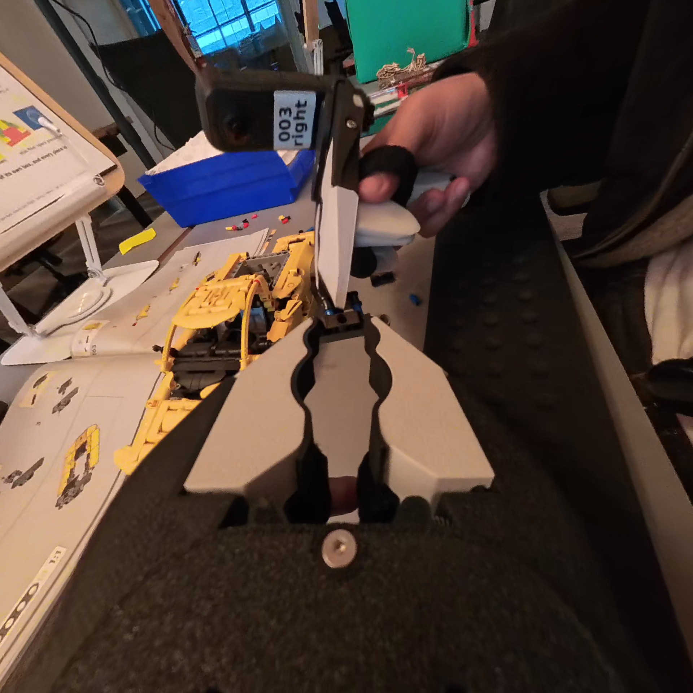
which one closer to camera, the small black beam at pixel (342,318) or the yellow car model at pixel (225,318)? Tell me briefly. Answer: It's the small black beam.
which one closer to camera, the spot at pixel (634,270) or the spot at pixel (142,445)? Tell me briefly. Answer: It's the spot at pixel (142,445).
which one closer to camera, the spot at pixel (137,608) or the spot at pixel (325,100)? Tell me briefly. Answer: It's the spot at pixel (137,608).
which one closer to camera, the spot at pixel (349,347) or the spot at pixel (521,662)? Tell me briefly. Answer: It's the spot at pixel (521,662).
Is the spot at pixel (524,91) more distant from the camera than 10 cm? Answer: Yep
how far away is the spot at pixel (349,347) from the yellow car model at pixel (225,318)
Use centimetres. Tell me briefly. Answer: Roughly 10.7 cm.
